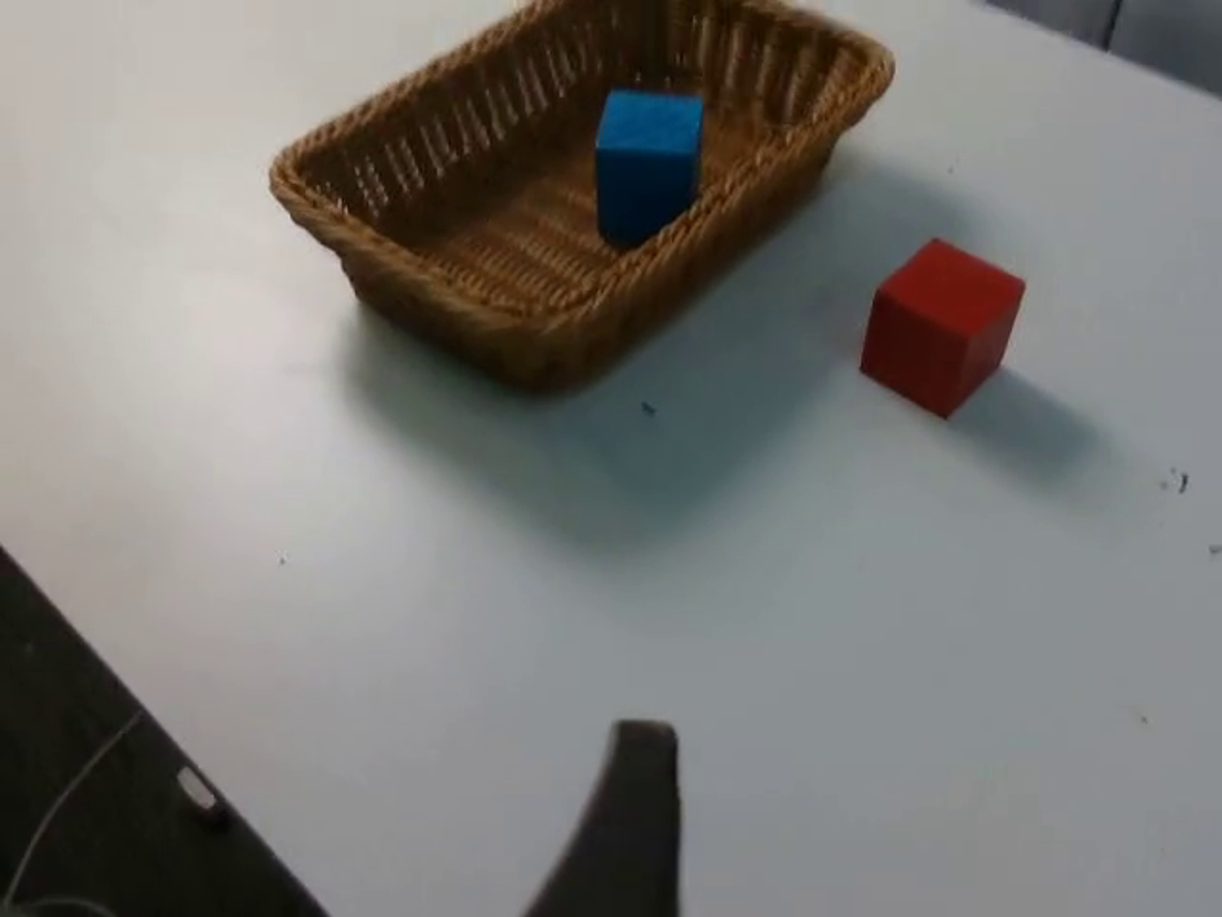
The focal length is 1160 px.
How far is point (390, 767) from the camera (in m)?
0.43
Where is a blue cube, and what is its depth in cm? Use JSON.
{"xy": [646, 163], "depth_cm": 57.7}
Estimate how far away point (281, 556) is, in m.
0.50
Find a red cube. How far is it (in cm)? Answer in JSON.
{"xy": [938, 321], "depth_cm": 51.2}
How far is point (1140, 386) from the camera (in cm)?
55.7
